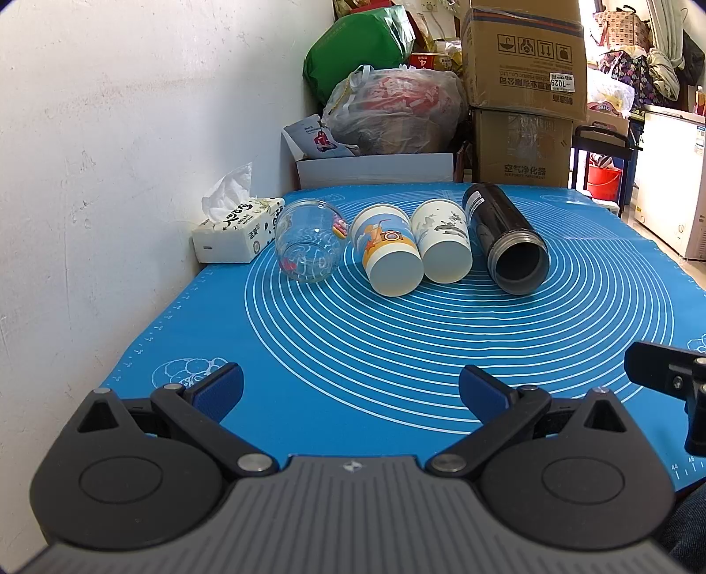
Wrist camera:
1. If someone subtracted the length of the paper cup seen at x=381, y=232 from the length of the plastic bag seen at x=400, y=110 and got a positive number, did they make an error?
no
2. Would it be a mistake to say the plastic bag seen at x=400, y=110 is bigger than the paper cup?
no
